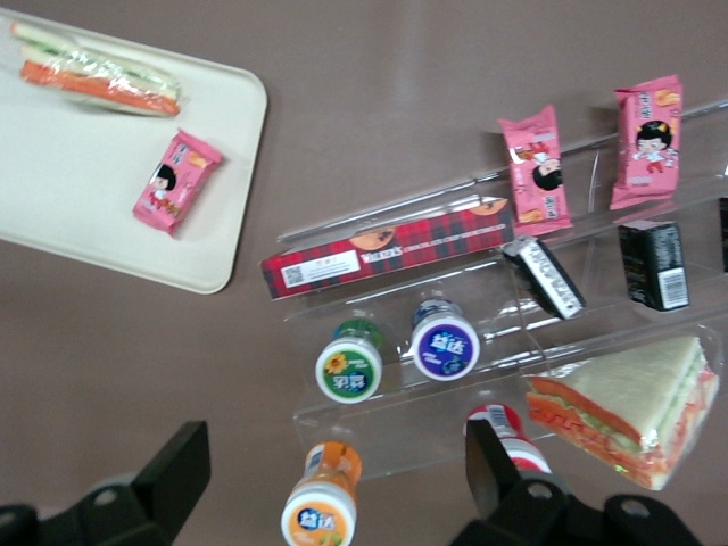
### Sweeping your gaze up the frame from its lower edge, which would you notice first, the pink snack packet at pixel <651, 107> or the sandwich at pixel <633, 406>?
The sandwich

### Would the tray at pixel <80, 164> be on the right or left hand side of a person facing the camera head-on?
Right

### To grab the sandwich, should the gripper move toward the right or left side of the image?
Right

### If the sandwich were pushed a little toward the right edge of the frame, would it get farther from the centre?
Yes

